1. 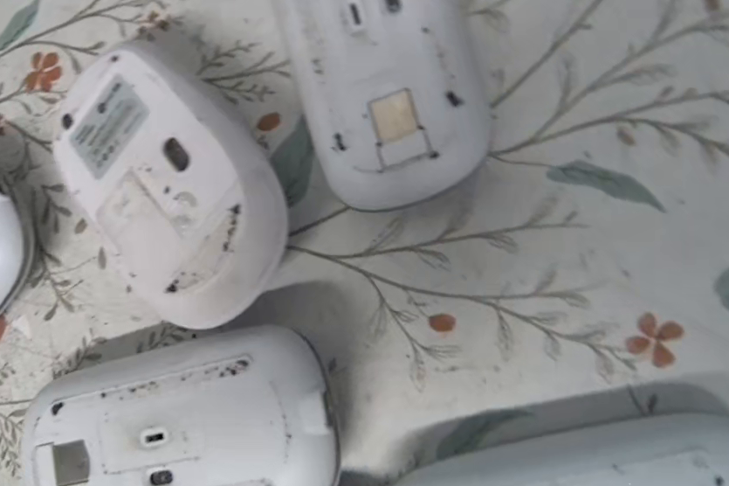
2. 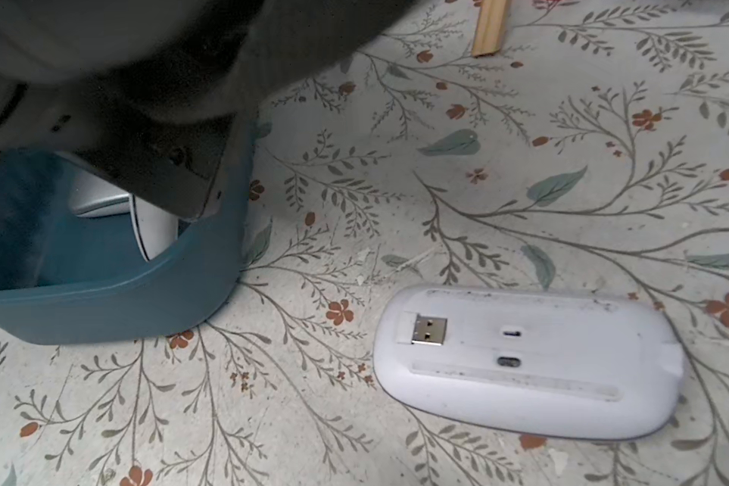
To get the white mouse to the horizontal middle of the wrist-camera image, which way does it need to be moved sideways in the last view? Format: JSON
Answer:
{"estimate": "left"}
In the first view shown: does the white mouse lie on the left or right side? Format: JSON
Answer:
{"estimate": "left"}
